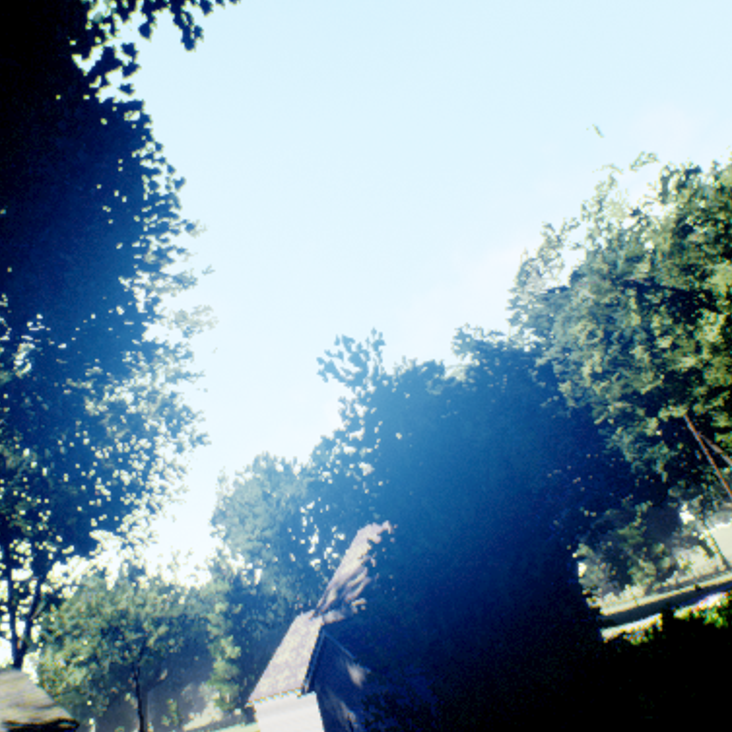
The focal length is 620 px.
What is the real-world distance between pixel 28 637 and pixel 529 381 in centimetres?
6101

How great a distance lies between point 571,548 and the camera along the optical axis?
9199 mm

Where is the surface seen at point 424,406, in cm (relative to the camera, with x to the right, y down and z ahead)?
(95, 67, 1059)

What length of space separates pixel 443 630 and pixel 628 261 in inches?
2487

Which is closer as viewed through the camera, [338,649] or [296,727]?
[338,649]

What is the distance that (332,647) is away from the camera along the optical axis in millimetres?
28732

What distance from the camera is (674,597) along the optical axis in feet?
275

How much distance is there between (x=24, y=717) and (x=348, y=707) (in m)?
15.6

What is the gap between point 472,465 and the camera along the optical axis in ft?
34.7

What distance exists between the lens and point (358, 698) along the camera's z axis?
27.3m

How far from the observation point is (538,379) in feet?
253

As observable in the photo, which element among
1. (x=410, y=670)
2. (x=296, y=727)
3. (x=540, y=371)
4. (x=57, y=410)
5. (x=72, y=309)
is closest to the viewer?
(x=72, y=309)

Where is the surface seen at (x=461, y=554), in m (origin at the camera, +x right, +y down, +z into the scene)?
(1.27, 2.56, 8.78)

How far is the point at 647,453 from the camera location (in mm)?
63852

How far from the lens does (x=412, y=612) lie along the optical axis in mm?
8900

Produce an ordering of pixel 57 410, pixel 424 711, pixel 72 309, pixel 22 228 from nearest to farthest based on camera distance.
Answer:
pixel 424 711 → pixel 72 309 → pixel 22 228 → pixel 57 410

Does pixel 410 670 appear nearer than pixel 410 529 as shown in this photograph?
No

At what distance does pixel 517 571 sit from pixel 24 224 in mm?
10957

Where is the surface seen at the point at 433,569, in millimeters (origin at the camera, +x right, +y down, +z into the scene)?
(944, 2909, 9182)

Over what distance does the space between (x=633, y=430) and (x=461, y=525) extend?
65.4 m

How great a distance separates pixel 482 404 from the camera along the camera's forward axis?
1037 cm

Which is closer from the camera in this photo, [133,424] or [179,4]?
[179,4]

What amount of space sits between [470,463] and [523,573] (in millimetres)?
2194
